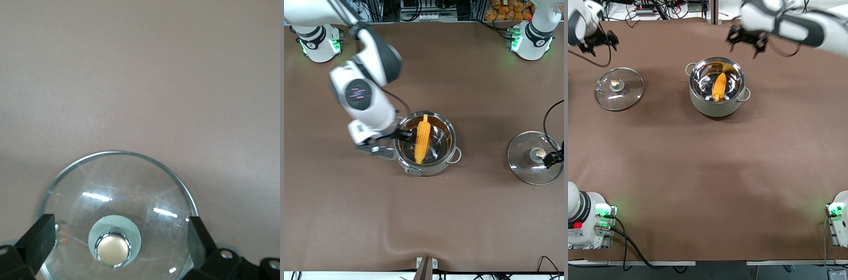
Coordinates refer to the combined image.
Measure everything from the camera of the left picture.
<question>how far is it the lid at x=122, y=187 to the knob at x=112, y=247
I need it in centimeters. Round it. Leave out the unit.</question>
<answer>9</answer>
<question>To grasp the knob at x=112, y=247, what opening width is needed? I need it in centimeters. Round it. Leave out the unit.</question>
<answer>4</answer>
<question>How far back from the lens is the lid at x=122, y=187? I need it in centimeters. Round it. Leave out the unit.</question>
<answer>34</answer>
